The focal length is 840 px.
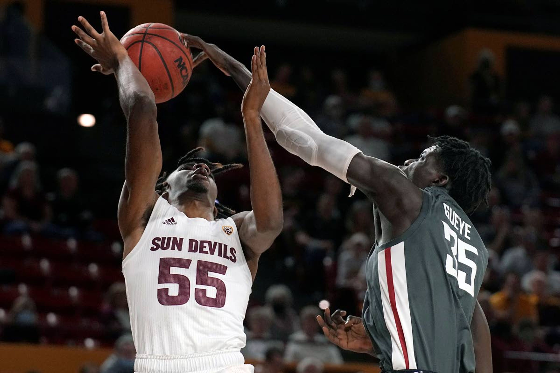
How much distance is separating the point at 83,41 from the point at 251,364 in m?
1.87

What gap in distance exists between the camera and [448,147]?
13.6 ft

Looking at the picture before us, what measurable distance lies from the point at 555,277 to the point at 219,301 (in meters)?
8.64

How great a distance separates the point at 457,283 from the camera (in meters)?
3.86

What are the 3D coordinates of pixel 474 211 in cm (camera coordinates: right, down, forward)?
(98, 12, 427)

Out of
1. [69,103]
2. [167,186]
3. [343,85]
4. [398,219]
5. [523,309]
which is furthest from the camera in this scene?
[343,85]

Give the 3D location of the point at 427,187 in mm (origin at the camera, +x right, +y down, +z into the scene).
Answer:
(718, 5, 4109)

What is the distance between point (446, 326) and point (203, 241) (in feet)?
4.02

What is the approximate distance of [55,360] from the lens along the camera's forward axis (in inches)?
336

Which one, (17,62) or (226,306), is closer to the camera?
(226,306)

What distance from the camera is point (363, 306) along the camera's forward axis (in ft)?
13.6

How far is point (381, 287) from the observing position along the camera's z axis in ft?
12.7

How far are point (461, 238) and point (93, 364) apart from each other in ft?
17.4

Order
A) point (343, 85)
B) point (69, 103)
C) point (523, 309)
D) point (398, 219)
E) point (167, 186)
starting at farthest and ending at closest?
point (343, 85) > point (69, 103) > point (523, 309) > point (167, 186) > point (398, 219)

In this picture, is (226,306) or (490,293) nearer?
(226,306)

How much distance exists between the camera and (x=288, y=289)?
1095cm

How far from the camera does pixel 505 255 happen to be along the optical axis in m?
11.8

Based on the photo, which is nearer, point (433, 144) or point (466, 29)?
point (433, 144)

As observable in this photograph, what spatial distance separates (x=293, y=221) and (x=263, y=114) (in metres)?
6.88

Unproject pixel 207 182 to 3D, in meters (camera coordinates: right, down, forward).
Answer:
(-0.38, -0.02, 4.40)

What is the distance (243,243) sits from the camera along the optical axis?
4.24 metres

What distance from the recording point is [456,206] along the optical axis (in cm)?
404

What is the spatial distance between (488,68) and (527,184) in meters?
3.38
